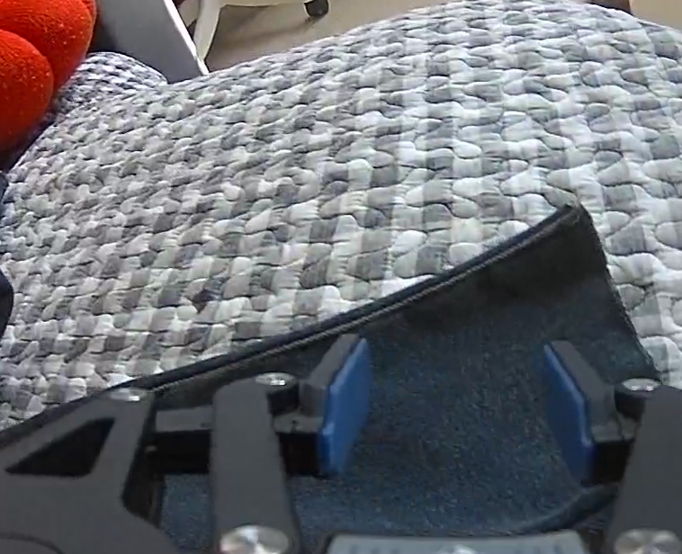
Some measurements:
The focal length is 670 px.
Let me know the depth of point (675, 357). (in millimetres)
240 mm.
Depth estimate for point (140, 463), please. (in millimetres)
84 mm.
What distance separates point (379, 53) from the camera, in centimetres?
47.6 cm.
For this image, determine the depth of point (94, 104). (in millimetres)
712 mm.
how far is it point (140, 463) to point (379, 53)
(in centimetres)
43.9 cm.
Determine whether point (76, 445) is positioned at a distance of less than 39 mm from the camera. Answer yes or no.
No.
